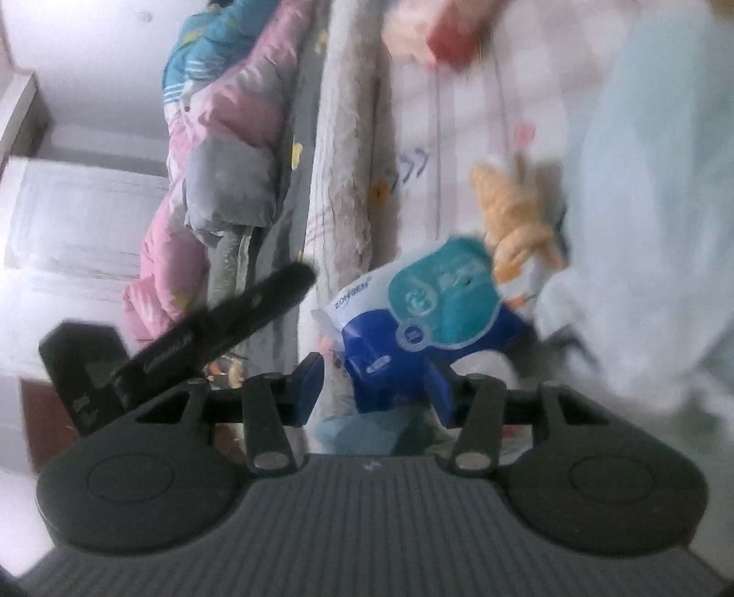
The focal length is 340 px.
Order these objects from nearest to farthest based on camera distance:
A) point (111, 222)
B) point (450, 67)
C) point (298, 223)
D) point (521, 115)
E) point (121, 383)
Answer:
point (121, 383) < point (521, 115) < point (450, 67) < point (298, 223) < point (111, 222)

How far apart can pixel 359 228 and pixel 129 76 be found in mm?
3356

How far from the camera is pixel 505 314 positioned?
0.18 meters

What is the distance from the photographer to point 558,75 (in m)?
0.20

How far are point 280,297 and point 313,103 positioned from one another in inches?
16.51

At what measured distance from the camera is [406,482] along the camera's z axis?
0.172 feet

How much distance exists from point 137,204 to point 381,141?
3173 mm

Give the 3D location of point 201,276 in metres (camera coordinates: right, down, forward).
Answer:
(-0.607, -0.034, 1.083)

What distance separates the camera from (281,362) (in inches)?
17.65

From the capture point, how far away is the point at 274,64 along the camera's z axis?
2.171 feet

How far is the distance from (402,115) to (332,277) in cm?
20.3

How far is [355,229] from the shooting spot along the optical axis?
351 mm

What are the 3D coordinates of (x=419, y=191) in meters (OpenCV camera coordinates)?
(0.043, -0.093, 0.327)

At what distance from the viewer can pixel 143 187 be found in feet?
8.64

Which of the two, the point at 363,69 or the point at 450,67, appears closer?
the point at 450,67

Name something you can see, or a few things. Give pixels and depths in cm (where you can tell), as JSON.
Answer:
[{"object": "pink-and-grey quilt", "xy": [216, 161], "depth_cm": 57.6}, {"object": "orange plush", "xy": [514, 221]}, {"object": "pale teal plush", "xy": [642, 207]}]

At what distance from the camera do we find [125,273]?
7.819 feet

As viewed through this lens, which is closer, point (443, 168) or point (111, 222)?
point (443, 168)
